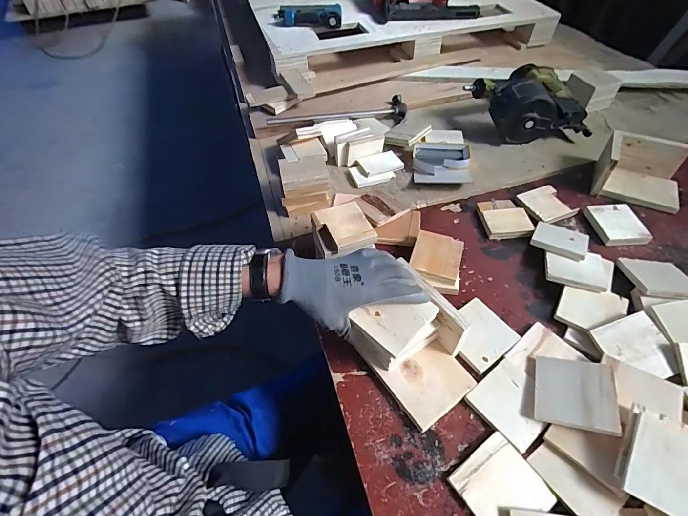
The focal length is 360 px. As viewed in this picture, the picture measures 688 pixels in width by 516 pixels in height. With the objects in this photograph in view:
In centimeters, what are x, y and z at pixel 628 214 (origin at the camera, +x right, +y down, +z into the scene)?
(54.9, -8.5, 67.3)

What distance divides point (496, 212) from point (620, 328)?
0.916 feet

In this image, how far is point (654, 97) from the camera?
36.94 inches

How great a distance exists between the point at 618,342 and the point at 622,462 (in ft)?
0.545

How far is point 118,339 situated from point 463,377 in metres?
0.446

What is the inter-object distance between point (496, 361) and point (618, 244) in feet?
1.175

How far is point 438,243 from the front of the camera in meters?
0.628

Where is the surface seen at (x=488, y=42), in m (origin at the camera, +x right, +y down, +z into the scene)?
(0.465, -0.695, 1.121)

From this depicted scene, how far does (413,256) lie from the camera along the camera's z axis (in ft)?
1.967

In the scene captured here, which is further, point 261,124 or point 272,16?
point 272,16

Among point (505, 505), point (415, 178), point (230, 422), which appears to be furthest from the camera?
point (415, 178)

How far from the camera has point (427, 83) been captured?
99.4 cm

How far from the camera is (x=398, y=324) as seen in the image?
45.3 centimetres

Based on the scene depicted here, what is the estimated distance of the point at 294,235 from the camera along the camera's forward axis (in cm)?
70.5

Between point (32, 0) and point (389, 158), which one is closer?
point (389, 158)

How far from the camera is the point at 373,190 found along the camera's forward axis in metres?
0.752

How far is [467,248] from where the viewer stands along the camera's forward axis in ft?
2.159

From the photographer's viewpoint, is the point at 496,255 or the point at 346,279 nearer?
the point at 346,279

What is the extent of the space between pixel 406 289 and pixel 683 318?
16.11 inches

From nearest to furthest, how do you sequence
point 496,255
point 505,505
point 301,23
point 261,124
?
point 505,505 → point 496,255 → point 261,124 → point 301,23

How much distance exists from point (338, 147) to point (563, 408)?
0.614m

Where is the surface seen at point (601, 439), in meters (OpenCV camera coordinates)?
(0.308, 0.216, 0.426)

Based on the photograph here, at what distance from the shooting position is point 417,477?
1.460 ft
